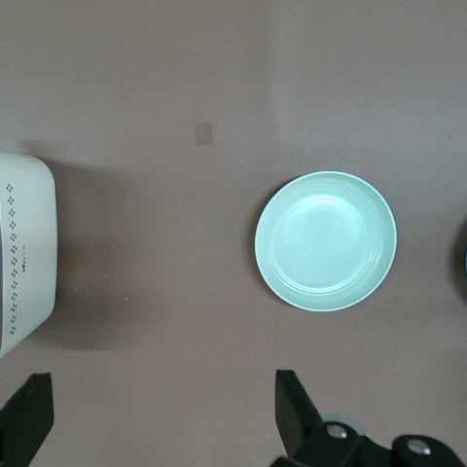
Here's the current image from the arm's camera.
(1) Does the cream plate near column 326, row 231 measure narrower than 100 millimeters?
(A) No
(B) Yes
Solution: A
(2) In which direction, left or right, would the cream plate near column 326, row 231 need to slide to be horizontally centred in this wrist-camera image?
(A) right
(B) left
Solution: B
